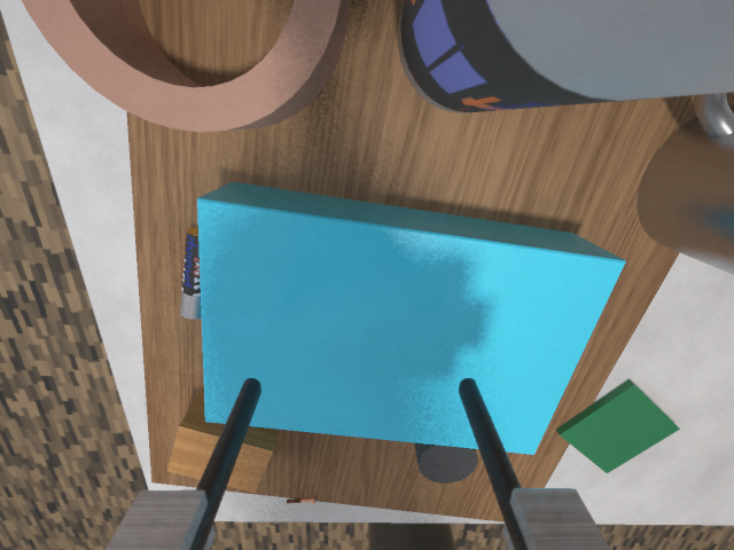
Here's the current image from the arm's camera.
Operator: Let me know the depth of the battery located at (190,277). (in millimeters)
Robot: 188
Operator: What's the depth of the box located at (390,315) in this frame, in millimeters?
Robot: 164
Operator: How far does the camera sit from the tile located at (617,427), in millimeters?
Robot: 247
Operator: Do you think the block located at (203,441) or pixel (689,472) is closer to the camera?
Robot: block located at (203,441)
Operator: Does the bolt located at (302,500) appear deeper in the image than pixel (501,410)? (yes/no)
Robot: yes
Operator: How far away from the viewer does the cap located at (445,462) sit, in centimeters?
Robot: 22.2
